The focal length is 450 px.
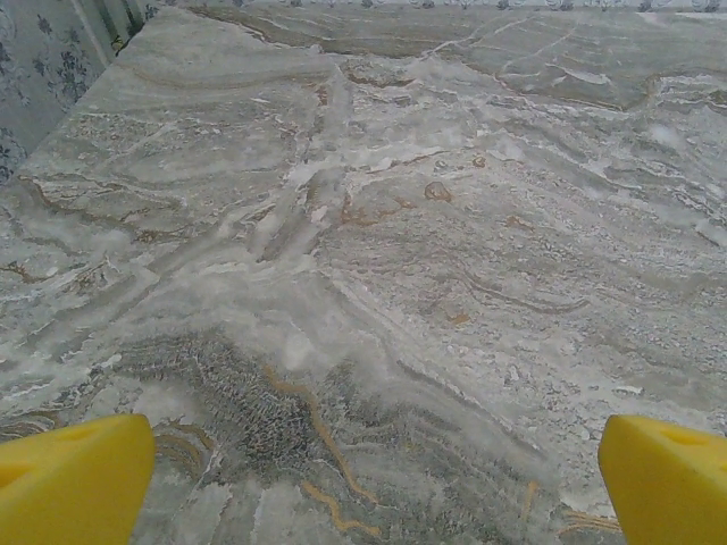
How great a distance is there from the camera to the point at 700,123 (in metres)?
0.260

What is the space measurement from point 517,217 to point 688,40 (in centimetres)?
24.0

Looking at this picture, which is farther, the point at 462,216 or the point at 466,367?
the point at 462,216

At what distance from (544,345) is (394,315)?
6.0 cm

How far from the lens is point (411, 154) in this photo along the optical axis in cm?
24.8

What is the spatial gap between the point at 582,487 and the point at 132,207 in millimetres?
233

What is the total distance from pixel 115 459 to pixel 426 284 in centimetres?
13.6

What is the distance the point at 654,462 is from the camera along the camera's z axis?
0.246 ft

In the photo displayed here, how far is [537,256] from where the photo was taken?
201mm

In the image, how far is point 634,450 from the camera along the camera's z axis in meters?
0.081

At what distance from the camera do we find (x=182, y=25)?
360 millimetres

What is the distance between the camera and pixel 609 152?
0.246 metres

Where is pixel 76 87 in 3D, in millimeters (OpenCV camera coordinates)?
(-249, -158, 376)

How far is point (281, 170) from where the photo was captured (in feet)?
0.796

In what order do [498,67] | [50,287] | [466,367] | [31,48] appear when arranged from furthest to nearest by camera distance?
[31,48]
[498,67]
[50,287]
[466,367]

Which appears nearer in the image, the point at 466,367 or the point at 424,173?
the point at 466,367

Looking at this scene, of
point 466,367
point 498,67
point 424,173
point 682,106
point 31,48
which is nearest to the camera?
point 466,367

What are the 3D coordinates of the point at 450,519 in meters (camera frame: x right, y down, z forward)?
(0.025, 0.077, 0.138)

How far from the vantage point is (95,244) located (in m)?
0.213

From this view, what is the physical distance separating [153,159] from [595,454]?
257 mm

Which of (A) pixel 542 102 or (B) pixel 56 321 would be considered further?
(A) pixel 542 102

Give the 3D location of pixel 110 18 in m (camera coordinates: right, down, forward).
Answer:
(-0.231, -0.227, 0.393)

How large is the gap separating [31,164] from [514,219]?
0.270 m
